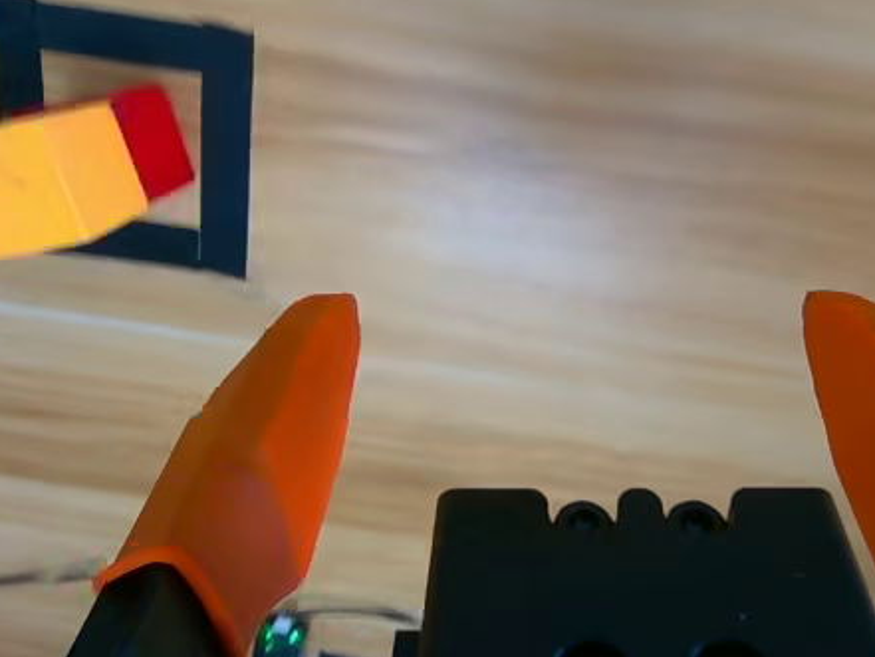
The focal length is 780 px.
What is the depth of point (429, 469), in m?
0.360
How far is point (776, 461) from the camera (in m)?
0.356
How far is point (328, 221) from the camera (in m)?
0.319
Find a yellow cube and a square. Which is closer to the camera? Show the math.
Yellow cube: pixel (38, 181), depth ≈ 23.3 cm
Square: pixel (24, 26), depth ≈ 29.3 cm
Depths: 23.3 < 29.3
Closer: yellow cube
